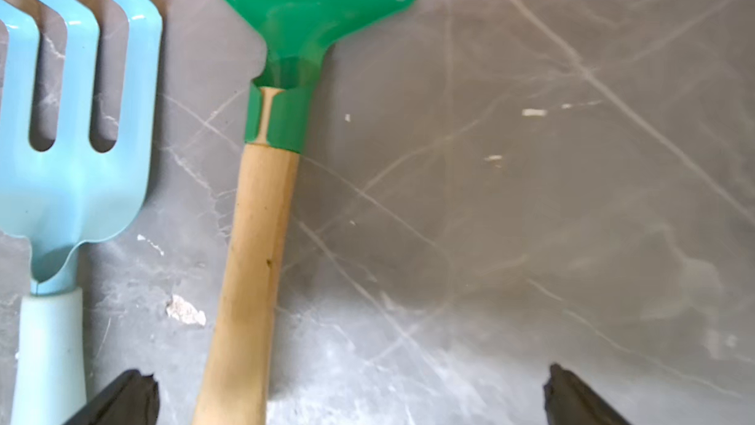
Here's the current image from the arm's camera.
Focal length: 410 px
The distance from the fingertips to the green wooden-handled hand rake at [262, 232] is 4.7 centimeters.
